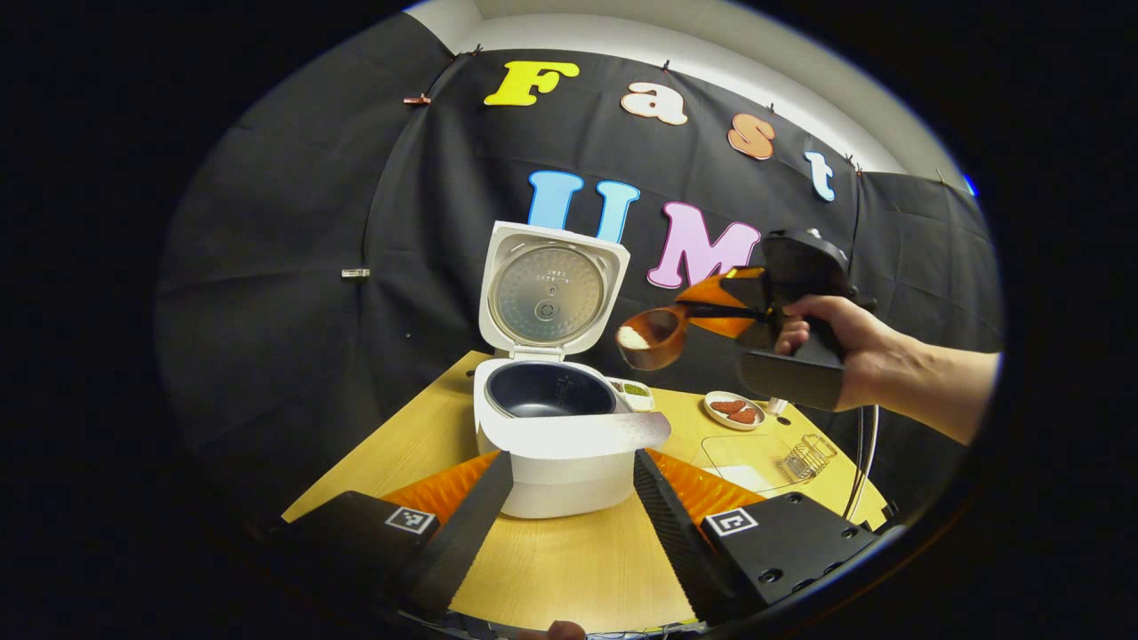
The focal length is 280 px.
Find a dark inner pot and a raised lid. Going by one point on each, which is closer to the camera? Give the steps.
Dark inner pot: at (544, 391), depth ≈ 53.4 cm
Raised lid: at (551, 289), depth ≈ 46.8 cm
Comparison: 46.8 < 53.4
Answer: raised lid
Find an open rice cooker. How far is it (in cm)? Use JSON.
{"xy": [562, 427], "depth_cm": 28.6}
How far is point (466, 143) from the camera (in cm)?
68.6
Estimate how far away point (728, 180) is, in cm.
71.5
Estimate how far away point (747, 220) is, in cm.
75.1
